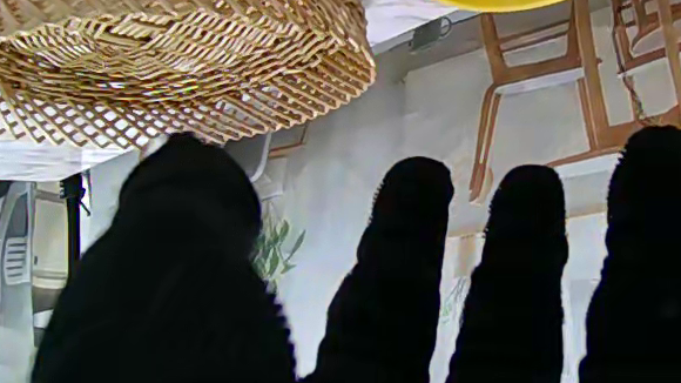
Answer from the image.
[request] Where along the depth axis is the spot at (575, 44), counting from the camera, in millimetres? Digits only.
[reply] 702
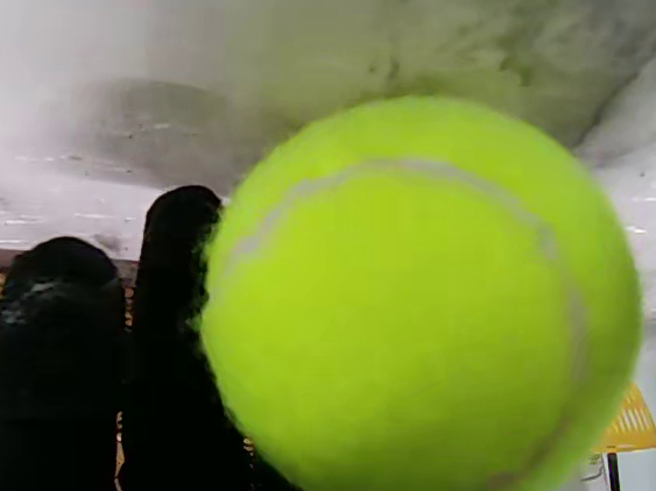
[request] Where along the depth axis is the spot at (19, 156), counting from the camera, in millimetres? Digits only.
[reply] 120
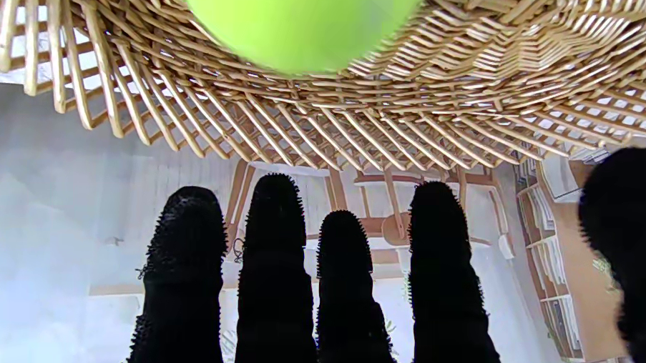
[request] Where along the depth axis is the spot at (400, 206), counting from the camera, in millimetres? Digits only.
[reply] 648
